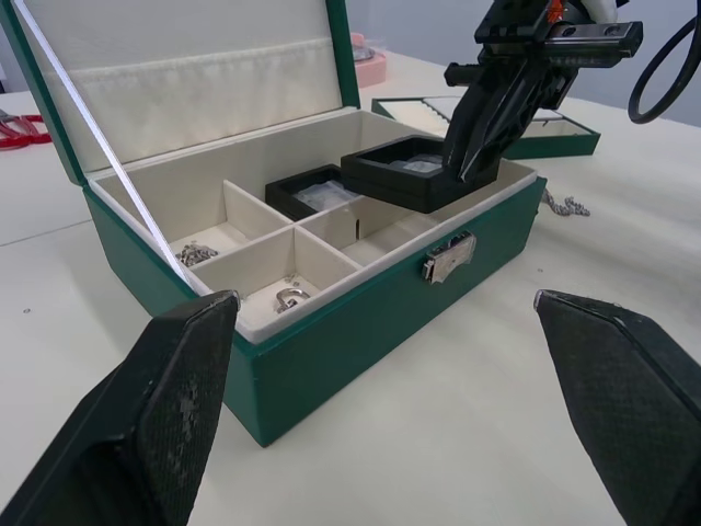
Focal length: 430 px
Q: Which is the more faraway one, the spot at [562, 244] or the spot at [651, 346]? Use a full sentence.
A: Comparing the spot at [562, 244] with the spot at [651, 346], the object at greater depth is the spot at [562, 244].
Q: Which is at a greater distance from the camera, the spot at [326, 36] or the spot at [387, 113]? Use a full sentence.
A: Of the pair the spot at [326, 36] and the spot at [387, 113], the one farther out is the spot at [387, 113].
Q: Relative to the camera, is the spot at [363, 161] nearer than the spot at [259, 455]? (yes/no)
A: No.
